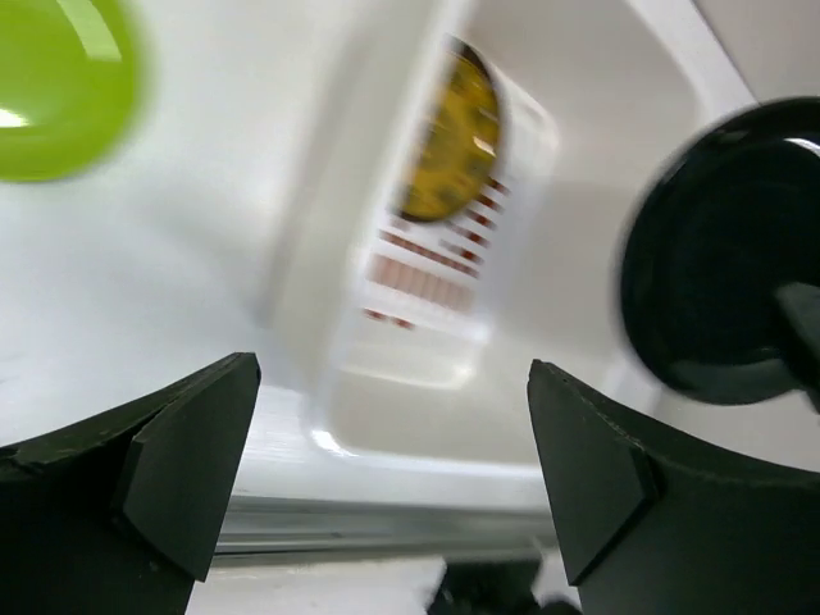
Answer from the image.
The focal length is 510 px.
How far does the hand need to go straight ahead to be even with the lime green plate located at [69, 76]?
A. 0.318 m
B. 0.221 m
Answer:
B
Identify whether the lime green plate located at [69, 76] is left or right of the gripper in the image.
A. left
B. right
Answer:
A
